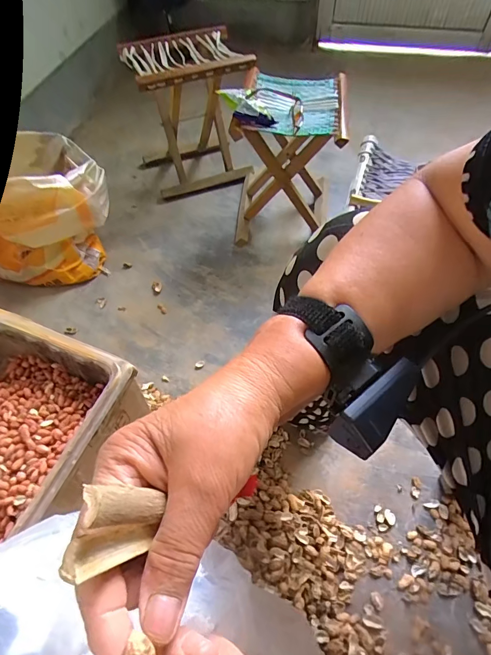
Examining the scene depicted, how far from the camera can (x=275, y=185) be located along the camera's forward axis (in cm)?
98.7

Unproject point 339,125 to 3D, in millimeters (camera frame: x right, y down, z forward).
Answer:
(209, -452, 813)

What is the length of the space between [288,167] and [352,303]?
962 millimetres

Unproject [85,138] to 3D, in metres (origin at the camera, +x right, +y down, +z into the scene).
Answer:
(-0.617, -0.727, 1.403)

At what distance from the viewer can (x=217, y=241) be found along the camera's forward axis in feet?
3.475

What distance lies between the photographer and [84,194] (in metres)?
0.920

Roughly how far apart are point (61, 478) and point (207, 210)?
888mm

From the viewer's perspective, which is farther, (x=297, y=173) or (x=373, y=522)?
(x=297, y=173)

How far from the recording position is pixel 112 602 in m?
0.141

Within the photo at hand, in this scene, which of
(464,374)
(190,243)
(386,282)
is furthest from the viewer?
(190,243)

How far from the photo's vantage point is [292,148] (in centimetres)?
100.5

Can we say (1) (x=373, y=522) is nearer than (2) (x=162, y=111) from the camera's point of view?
Yes

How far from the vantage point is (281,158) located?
106.5 centimetres

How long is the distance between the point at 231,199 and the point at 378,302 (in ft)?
3.351

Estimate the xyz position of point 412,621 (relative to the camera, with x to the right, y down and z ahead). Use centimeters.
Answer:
(25.9, 45.5, 56.4)

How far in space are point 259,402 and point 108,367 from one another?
13.55 inches

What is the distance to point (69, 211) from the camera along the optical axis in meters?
0.848

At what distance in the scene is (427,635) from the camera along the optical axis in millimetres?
554

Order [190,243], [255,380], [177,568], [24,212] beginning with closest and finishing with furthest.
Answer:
1. [177,568]
2. [255,380]
3. [24,212]
4. [190,243]

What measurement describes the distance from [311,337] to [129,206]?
1.115 metres

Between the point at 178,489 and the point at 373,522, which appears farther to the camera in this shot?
the point at 373,522

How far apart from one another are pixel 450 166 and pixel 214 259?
81.3 cm

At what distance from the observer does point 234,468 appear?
167 mm
